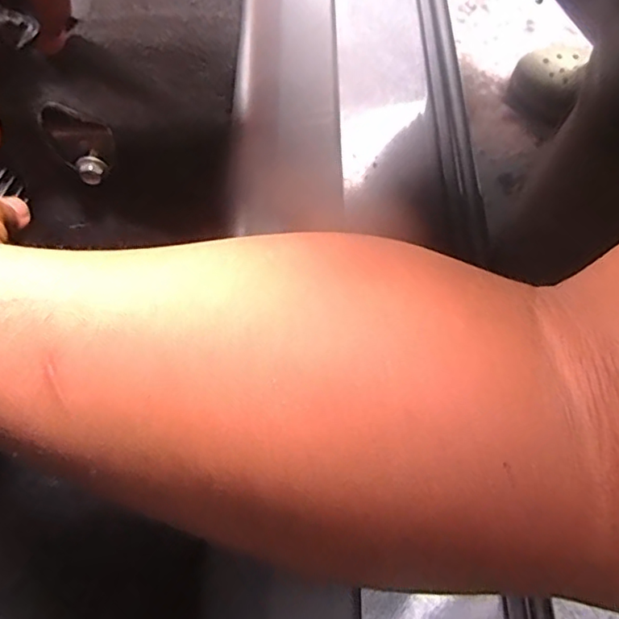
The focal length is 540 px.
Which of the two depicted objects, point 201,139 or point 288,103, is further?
point 201,139

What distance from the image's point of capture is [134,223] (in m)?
0.32

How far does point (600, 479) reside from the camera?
113 millimetres

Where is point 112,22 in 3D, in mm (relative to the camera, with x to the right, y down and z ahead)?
(-118, -172, 324)

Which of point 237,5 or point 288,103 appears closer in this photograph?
point 288,103

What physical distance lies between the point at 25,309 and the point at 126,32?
0.23 m

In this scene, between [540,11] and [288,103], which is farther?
[540,11]

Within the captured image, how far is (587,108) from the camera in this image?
0.30 metres

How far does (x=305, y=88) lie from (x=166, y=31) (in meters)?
0.10

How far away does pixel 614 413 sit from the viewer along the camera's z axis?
0.380 feet

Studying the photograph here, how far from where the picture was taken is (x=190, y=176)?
0.31m

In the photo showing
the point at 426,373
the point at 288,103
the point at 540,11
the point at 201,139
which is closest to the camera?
the point at 426,373

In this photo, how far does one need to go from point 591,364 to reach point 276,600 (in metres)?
0.13

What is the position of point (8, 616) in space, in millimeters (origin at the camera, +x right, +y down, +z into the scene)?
(-141, 144, 252)

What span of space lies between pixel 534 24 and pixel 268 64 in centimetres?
70.8

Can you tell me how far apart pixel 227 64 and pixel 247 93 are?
0.04m

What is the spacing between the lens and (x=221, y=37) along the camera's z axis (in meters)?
0.32

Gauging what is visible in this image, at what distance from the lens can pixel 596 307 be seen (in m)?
0.14

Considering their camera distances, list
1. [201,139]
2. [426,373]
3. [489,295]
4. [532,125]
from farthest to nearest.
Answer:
[532,125]
[201,139]
[489,295]
[426,373]

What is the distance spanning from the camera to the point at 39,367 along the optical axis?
0.514 ft

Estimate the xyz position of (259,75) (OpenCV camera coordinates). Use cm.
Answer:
(-2.7, -12.5, 28.8)

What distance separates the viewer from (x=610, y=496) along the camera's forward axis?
0.11m

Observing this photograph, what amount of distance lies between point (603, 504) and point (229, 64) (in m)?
0.29
